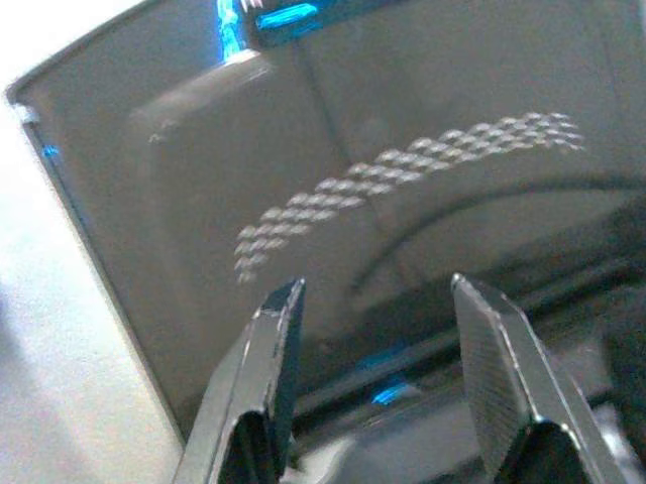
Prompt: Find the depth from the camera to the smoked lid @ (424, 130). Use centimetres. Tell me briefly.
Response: Roughly 30.4 centimeters from the viewpoint.

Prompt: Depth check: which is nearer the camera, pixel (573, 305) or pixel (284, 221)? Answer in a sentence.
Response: That's pixel (284, 221).

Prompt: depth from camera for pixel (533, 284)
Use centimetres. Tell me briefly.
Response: Approximately 34.5 centimeters.

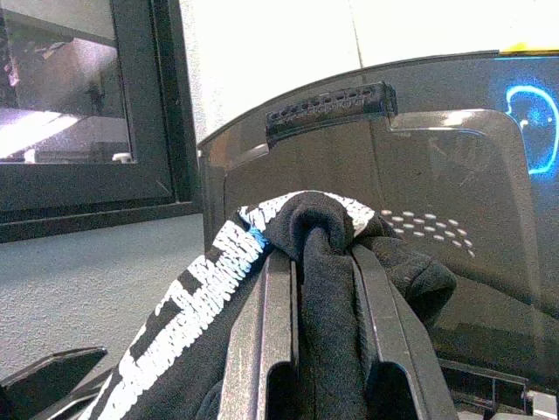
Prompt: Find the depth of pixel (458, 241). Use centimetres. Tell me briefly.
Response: Roughly 31.2 centimeters from the viewpoint.

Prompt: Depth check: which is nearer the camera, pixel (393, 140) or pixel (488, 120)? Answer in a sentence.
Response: That's pixel (488, 120).

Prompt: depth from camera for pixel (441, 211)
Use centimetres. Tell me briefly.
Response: Approximately 31.9 centimeters.

